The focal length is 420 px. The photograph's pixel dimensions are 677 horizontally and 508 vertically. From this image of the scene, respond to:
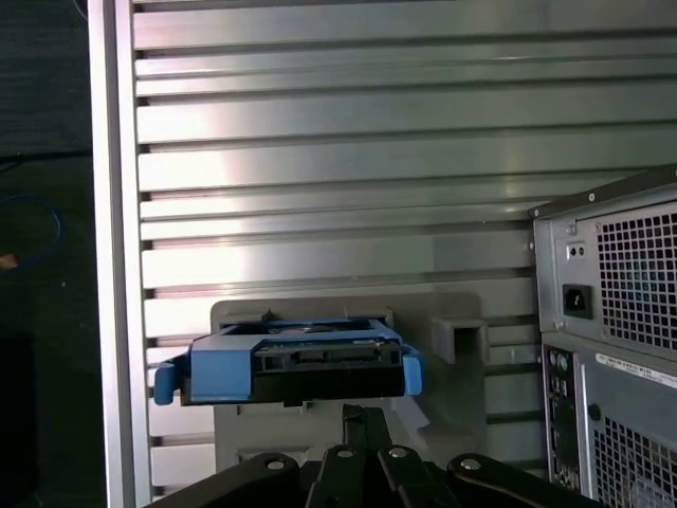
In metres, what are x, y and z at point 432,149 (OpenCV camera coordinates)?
(0.078, -0.091, 0.348)

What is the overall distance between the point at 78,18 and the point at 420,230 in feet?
4.37

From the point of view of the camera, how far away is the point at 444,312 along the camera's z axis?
33.9cm

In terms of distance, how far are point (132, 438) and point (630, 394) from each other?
356 millimetres

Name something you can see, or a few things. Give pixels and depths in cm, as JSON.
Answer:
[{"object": "disk", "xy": [291, 365], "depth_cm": 18.6}]

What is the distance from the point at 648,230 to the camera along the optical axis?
0.24 meters

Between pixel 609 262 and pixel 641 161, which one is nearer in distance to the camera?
pixel 609 262

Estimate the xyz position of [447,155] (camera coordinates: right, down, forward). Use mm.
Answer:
(91, -87, 348)

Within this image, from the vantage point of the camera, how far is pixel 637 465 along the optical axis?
9.27 inches

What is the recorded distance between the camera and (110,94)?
344 millimetres

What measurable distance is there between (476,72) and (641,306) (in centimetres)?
22.3

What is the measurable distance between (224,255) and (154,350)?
0.10 metres

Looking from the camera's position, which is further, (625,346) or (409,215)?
(409,215)

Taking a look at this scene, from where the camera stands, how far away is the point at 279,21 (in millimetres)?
347

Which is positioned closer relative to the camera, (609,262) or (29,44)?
(609,262)

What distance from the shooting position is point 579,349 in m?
0.28

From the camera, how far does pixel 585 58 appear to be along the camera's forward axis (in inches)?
13.95

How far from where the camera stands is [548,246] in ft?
1.10
